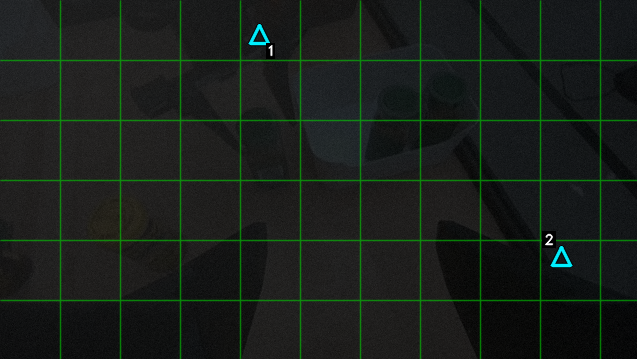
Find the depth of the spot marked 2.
roughly 47 in
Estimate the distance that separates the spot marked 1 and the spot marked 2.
roughly 51 in
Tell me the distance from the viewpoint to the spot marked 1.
roughly 21 in
